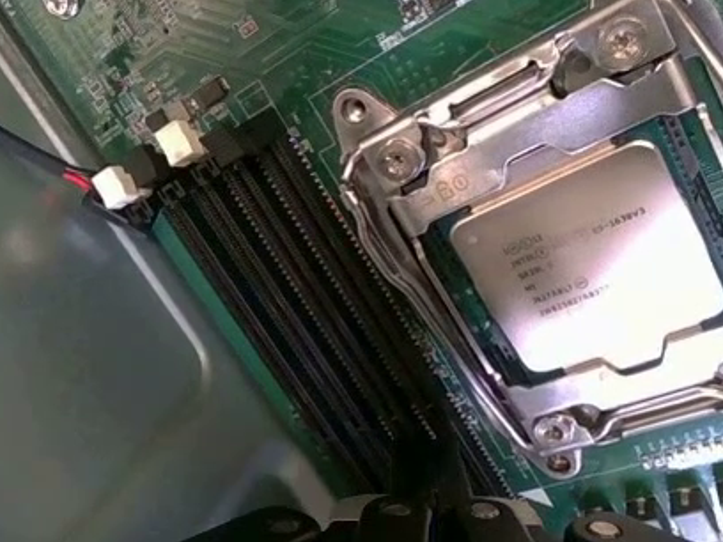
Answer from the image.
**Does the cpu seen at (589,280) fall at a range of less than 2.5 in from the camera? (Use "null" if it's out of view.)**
no

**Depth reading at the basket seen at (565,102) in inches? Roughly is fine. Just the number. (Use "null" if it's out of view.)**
null

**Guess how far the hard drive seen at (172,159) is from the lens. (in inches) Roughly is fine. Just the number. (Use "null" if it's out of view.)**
null

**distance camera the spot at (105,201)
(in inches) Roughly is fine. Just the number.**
6

